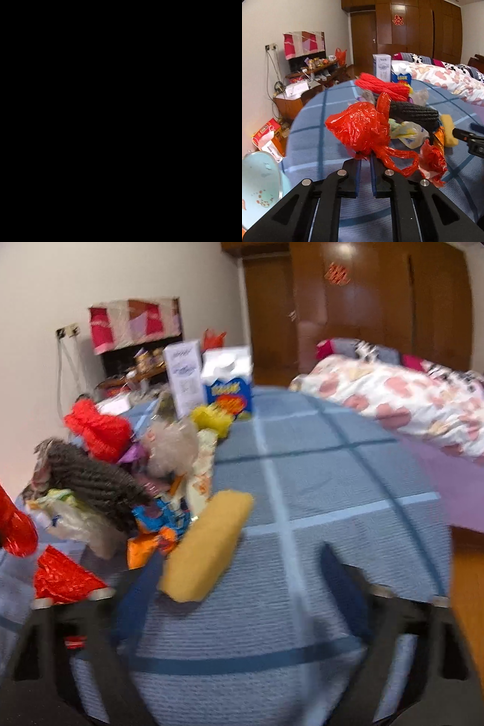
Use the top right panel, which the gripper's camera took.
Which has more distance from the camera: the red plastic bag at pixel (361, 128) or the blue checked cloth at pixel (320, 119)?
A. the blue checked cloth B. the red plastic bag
A
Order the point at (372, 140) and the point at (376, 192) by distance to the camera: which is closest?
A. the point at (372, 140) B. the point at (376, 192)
B
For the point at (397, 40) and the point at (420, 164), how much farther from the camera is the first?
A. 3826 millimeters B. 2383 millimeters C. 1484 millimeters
B
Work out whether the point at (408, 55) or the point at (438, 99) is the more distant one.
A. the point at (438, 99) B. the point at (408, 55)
B
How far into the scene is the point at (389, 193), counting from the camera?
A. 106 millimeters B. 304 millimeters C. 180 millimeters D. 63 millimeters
D
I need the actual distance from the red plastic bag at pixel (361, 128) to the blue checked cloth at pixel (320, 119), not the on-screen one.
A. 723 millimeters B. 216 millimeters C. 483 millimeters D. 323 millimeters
B
